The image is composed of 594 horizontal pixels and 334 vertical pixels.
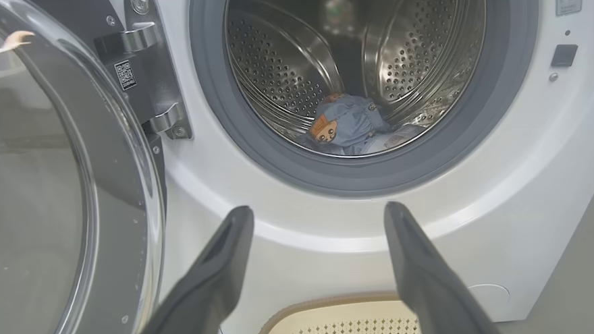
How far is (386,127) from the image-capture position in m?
0.536

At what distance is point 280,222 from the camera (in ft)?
1.415

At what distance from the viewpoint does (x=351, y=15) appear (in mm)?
610

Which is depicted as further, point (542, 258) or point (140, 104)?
point (542, 258)

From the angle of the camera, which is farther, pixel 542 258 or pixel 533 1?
pixel 542 258

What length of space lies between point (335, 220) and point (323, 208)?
0.085ft

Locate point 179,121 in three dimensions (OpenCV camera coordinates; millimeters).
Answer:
(-121, -47, 354)

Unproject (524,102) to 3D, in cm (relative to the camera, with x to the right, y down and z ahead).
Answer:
(24.4, -6.9, 32.8)

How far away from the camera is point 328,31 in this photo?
625 mm

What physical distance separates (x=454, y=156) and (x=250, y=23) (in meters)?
0.425

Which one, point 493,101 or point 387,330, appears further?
point 387,330

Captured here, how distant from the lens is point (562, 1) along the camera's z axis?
0.270 meters

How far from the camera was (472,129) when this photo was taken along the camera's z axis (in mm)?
350

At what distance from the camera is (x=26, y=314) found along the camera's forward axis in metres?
0.228

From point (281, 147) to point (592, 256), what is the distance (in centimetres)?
68.1

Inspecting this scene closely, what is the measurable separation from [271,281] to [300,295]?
5.1cm

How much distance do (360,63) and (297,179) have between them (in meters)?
0.367

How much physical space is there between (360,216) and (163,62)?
0.933ft

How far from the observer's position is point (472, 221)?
39.9cm

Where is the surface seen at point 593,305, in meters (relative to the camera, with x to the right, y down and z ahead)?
(0.515, 0.244, 0.520)

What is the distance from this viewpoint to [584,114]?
0.314 m
